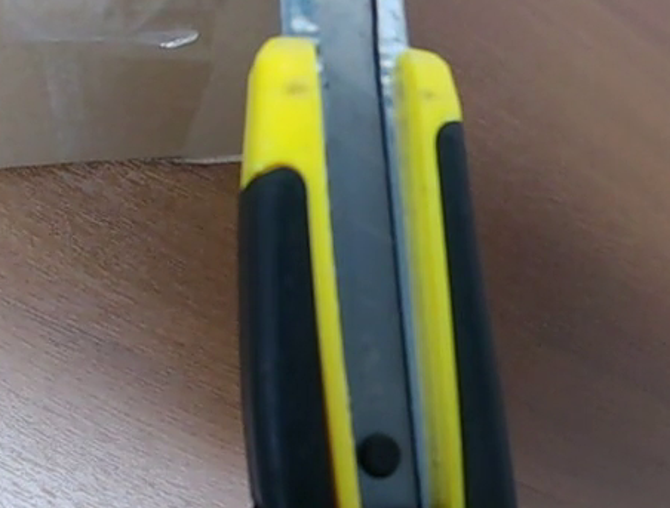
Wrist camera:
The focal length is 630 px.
quick q: the point at <286, 495> under 10 cm from the cam?
A. No B. Yes
Answer:
B.
What distance separates the point at <297, 347> from the camera?
A. 12.4 cm B. 6.5 cm
Answer:
B.
how much deeper in the frame is the point at <137, 104> than the point at <105, 14>
A. 5.3 cm B. 8.6 cm
Answer:
A.
How far is the point at <577, 104> from me, looking through this camera?
A. 139.1 cm B. 49.4 cm C. 82.9 cm D. 29.4 cm
Answer:
D.
I want to know how far the point at <36, 390> is from the camera.
A. 21.2 cm B. 40.6 cm C. 11.1 cm D. 5.8 cm
Answer:
A.
What's the depth of the point at <472, 485> in this frame?
A. 6.8 cm B. 3.5 cm
Answer:
A.
Estimate the distance that separates the point at <286, 495> and the point at <577, 104>.
A. 54.6 cm B. 28.4 cm
Answer:
B.
